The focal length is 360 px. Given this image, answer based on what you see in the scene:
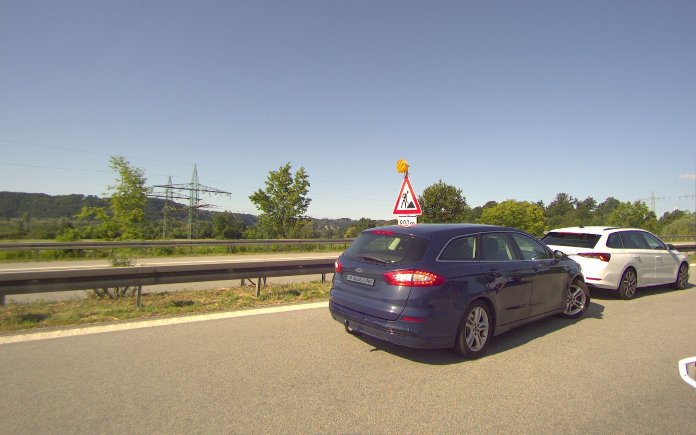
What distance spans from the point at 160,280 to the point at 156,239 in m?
13.3

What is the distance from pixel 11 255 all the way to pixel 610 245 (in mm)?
23649

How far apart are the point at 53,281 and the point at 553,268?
23.9ft

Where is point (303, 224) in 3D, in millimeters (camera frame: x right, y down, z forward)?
(-3180, 269, 24363)

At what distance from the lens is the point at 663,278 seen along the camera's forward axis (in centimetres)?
832

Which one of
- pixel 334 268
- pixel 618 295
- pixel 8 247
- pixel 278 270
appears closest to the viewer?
pixel 334 268

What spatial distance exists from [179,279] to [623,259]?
8.56 metres

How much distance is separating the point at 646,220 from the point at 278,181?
64.3m

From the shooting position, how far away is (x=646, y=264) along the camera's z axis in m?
7.88

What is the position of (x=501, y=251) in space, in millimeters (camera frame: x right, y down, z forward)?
(2092, 417, 4963)

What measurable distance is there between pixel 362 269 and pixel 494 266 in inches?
63.8

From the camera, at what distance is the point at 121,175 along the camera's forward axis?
20.2 meters

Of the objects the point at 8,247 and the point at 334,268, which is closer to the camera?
the point at 334,268

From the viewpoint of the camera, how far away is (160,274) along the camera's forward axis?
575cm

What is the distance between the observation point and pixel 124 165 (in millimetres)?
20719

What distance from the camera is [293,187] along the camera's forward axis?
28410 mm

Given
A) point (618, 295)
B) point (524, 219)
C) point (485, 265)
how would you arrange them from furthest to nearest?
point (524, 219) > point (618, 295) > point (485, 265)

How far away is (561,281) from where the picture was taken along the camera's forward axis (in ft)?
18.0

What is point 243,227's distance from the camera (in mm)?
28133

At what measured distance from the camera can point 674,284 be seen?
28.5 ft

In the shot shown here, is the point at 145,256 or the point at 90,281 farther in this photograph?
the point at 145,256

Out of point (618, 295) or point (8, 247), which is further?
point (8, 247)

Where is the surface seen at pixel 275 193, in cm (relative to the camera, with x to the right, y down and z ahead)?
(-552, -188, 2621)
